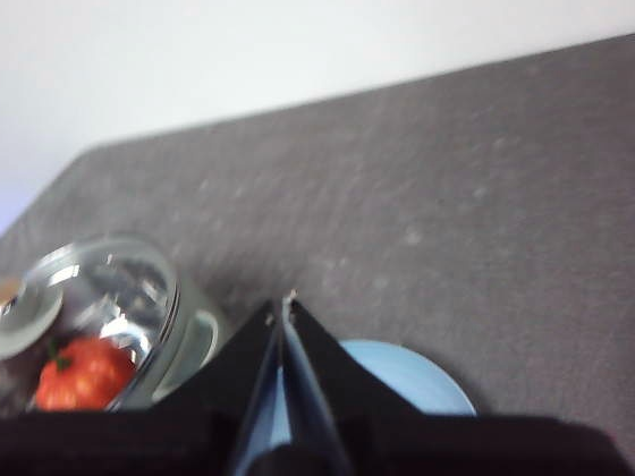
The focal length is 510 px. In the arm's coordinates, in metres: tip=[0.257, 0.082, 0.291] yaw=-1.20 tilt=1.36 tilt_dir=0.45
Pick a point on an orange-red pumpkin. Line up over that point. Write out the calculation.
Orange-red pumpkin: at (83, 374)
Going straight down, the gripper lands: below the image
Offset right in the image ≈ -0.233 m
Offset up in the image ≈ 0.173 m
Image right, in the arm's axes = (cos(yaw), sin(yaw)) = (cos(-1.20), sin(-1.20)) = (0.362, -0.932)
Image up, in the arm's axes = (-sin(yaw), cos(yaw)) = (0.932, 0.362)
Move = offset right × image right + offset up × image up = -0.233 × (0.362, -0.932) + 0.173 × (0.932, 0.362) = (0.077, 0.280) m
Goal = tip + move = (0.257, 0.082) + (0.077, 0.280) = (0.334, 0.362) m
Distance to move = √(0.077² + 0.280²) = 0.290 m
Lined up before moving (within 0.02 m)? 0.290 ≥ 0.02, so no
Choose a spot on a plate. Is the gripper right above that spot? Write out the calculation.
Plate: at (408, 379)
Going straight down, the gripper lands: below the image
Offset right in the image ≈ 0.014 m
Offset up in the image ≈ 0.163 m
Image right, in the arm's axes = (cos(yaw), sin(yaw)) = (cos(-1.20), sin(-1.20)) = (0.362, -0.932)
Image up, in the arm's axes = (-sin(yaw), cos(yaw)) = (0.932, 0.362)
Move = offset right × image right + offset up × image up = 0.014 × (0.362, -0.932) + 0.163 × (0.932, 0.362) = (0.157, 0.046) m
Goal = tip + move = (0.257, 0.082) + (0.157, 0.046) = (0.414, 0.128) m
Distance to move = √(0.157² + 0.046²) = 0.164 m
Lined up (within 0.02 m)? 0.164 ≥ 0.02, so no
